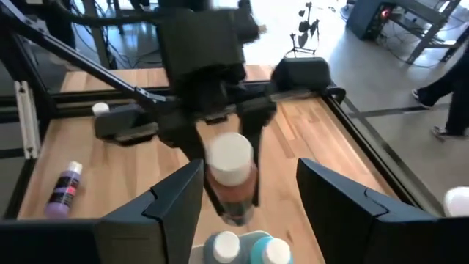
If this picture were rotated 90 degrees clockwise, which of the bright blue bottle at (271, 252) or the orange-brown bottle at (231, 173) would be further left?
The bright blue bottle
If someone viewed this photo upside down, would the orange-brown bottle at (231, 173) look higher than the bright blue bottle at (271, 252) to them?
No
